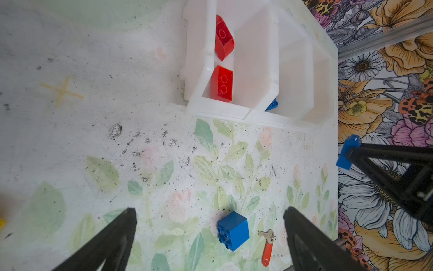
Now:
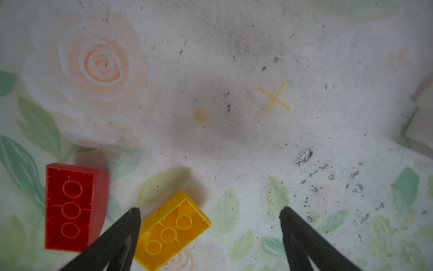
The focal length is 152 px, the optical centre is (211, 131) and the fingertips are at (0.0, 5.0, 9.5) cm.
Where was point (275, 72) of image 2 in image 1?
[54, 70]
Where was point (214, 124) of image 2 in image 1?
out of view
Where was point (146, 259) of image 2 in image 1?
out of view
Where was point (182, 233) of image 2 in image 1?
out of view
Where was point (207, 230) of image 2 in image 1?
[26, 240]
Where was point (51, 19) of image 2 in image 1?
out of view
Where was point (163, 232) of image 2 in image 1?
out of view
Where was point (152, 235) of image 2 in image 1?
out of view
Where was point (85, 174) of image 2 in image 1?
out of view
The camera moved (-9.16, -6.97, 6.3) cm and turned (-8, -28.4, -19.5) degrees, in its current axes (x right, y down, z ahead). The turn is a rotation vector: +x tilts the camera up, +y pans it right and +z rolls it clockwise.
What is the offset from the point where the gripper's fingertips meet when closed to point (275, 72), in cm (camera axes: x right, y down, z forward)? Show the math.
In image 1: (54, 70)
Lens distortion: small
With the camera's turn undone = (54, 70) rotated by (8, 28.4, 19.5) degrees = (180, 35)
Shift in x = 180 - 275 = -95 px
Pixels from centre = 180 - 211 = -31 px
Depth = (focal length * move right - pixels from centre * move ahead) / shift = (152 * (-9.16) - (-31) * 6.3) / (-95) = (-1392.32 - (-195.3)) / (-95) = -1197.02 / (-95) = 12.6 cm
Right of the camera: about 5.3 cm
Down from the camera: about -4.6 cm
From the fingertips = (right, down, depth) - fingertips = (5.3, -4.6, 12.6) - (0.0, 5.0, 9.5) = (5.3, -9.6, 3.1) cm
Between the fingers? no
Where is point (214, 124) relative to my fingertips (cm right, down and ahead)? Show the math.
In image 1: out of view, so can't triangulate
Depth by eye: about 12.8 cm
Right of the camera = (x - centre x) * depth / focal length = (214 - 211) * 12.8 / 152 = 0.3 cm
Down from the camera = (y - centre y) * depth / focal length = (124 - 131) * 12.8 / 152 = -0.6 cm
From the fingertips = (right, down, depth) - fingertips = (0.3, -0.6, 12.8) - (0.0, 5.0, 9.5) = (0.3, -5.6, 3.3) cm
Between the fingers? no
